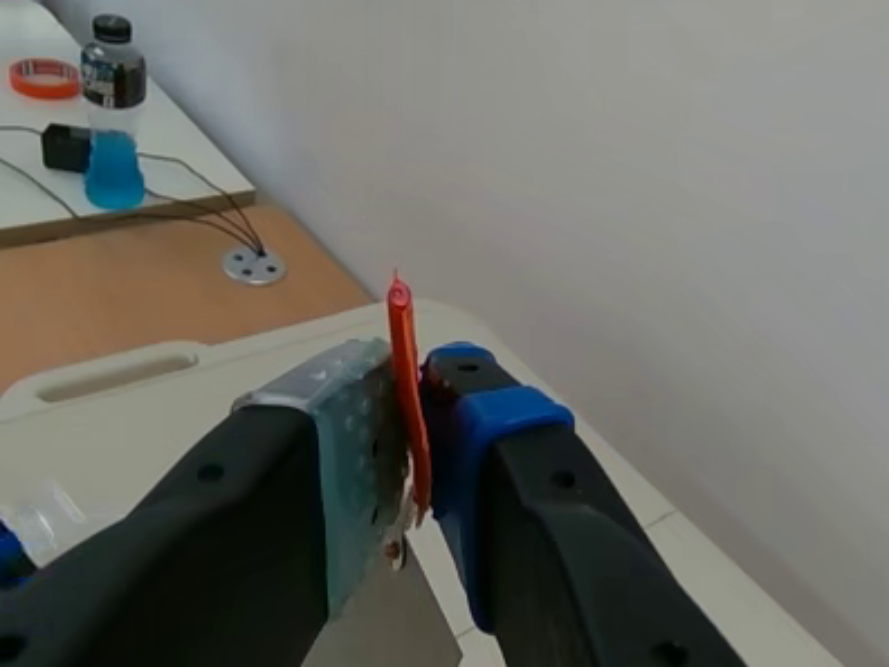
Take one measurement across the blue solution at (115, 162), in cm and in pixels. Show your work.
Real size ≈ 9.4 cm
Edge pixels: (115, 131), (115, 209)
Size in pixels = 209 - 131 = 78 px
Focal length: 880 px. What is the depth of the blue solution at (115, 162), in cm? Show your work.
Depth = focal length * real size / size in pixels = 880 * 9.4 / 78 = 106.1 cm
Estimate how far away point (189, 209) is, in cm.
111.2
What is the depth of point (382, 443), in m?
0.121
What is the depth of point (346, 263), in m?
1.095
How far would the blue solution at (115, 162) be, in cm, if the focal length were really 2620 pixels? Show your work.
Depth = focal length * real size / size in pixels = 2620 * 9.4 / 78 = 315.7 cm
